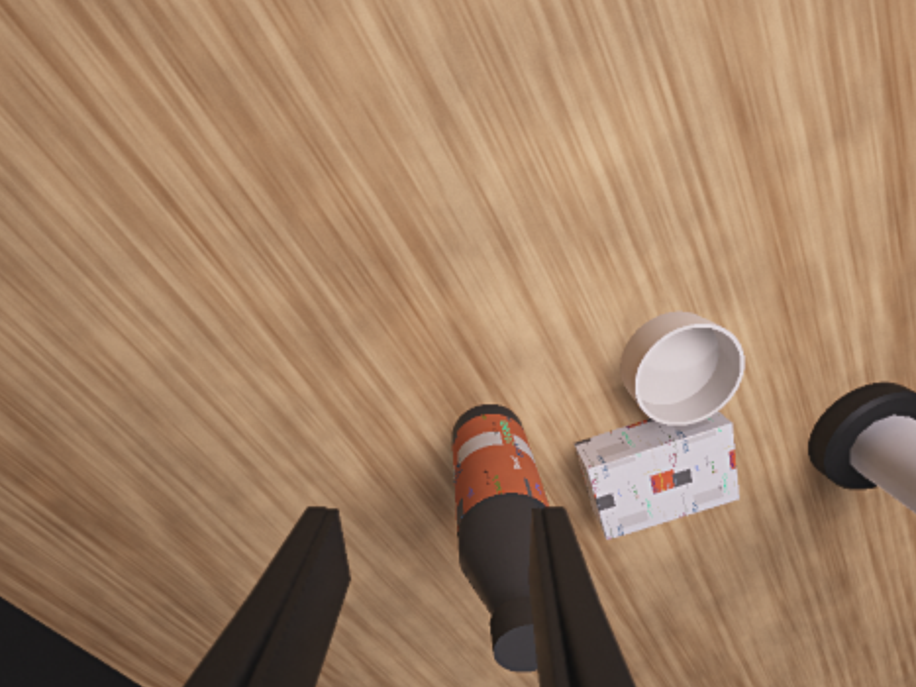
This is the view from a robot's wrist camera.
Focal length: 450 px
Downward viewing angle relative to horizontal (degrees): 69
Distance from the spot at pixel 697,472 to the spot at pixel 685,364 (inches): 3.1
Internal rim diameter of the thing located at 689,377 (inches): 2.7
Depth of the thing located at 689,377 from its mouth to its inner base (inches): 1.0
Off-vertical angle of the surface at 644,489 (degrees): 90
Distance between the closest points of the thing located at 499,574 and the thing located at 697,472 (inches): 1.6
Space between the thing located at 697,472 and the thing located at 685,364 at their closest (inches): 0.2
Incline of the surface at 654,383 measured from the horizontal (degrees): 0
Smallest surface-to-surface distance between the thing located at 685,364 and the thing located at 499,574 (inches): 3.1
